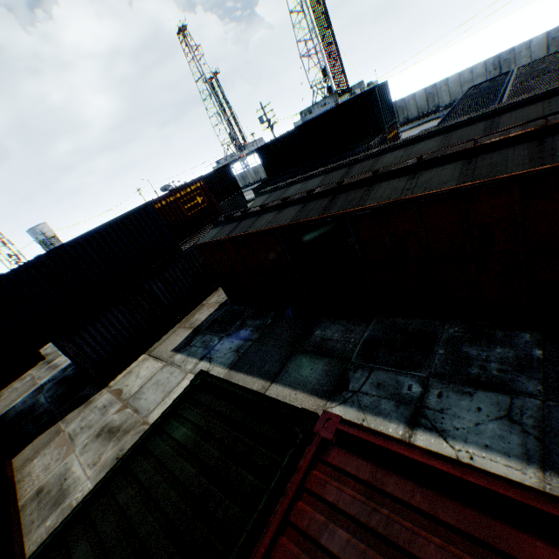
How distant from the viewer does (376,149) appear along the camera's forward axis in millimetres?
10852

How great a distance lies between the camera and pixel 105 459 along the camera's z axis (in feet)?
28.3

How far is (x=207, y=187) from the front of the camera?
63.8ft

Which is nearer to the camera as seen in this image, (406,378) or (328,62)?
(406,378)

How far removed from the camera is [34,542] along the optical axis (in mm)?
7188

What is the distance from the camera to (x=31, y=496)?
28.5 feet

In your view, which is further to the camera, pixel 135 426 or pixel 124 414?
pixel 124 414

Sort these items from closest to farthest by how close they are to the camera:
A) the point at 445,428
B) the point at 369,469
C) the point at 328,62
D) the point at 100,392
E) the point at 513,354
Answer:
the point at 369,469 < the point at 445,428 < the point at 513,354 < the point at 100,392 < the point at 328,62

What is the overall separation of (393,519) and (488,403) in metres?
4.39

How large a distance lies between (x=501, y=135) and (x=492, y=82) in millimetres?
19059

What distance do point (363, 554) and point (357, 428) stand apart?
0.95 m

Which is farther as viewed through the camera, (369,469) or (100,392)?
(100,392)

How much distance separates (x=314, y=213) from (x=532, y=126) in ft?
16.4

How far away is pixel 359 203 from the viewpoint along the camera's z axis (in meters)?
7.32

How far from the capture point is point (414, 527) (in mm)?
2182

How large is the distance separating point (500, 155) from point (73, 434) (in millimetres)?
15576

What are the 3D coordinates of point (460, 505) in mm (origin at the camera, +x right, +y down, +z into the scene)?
(1407, 1753, 2170)

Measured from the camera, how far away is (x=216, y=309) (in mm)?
14469

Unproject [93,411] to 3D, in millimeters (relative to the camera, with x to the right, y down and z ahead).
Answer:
(-7532, 5345, 11289)

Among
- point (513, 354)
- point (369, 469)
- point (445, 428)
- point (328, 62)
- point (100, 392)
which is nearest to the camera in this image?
point (369, 469)

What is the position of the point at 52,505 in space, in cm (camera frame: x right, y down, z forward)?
(-649, 646, 800)

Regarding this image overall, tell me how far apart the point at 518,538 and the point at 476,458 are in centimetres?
355

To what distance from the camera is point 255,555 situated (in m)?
2.37
